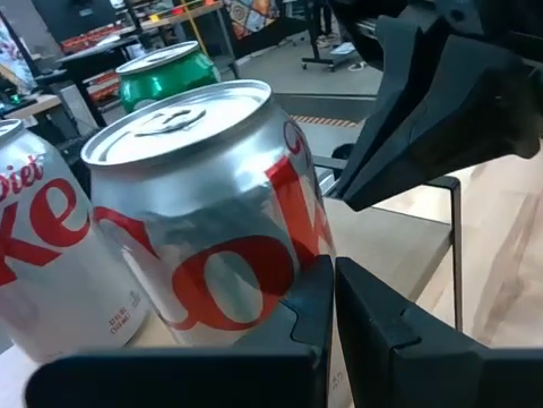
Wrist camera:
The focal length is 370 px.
Compare the spot at <448, 136> with the spot at <18, 261>: which one is closer to the camera?
=> The spot at <448, 136>
Under 320 centimetres from the camera, the spot at <80, 143>? (Y/N)
=> Y
Estimate how far from the lens the spot at <261, 240> is.
=> 9.6 centimetres
how far away is the spot at <350, 188> from the camera in this shot
=> 15.6 centimetres
Camera distance of the spot at <105, 172>?
=> 9.5 centimetres
What's the distance to the spot at <273, 255> from the camera position?
=> 9.8 centimetres
How much distance lies between the spot at <350, 188> and the spot at <18, 261>, point to point?
=> 14.4 centimetres
How far is the spot at <448, 136> from the spot at <80, 143>?
=> 253.0 centimetres
